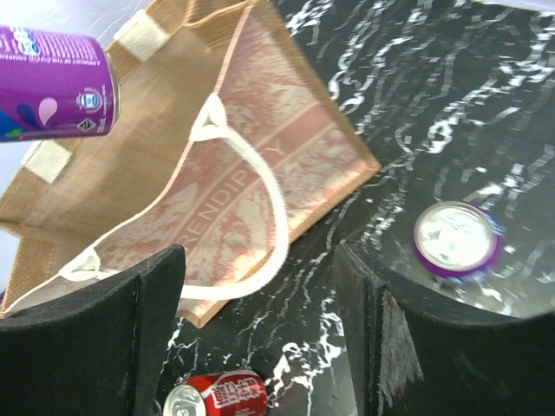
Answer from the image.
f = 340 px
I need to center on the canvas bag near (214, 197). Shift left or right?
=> left
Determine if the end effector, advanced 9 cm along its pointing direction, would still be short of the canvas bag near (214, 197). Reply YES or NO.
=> YES
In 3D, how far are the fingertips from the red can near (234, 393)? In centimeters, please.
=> 28.2
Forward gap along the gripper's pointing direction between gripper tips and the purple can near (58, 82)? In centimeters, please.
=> 10.4
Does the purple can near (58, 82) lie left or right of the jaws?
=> left
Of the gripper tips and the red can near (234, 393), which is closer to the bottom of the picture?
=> the red can near (234, 393)
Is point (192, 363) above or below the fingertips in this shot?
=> below
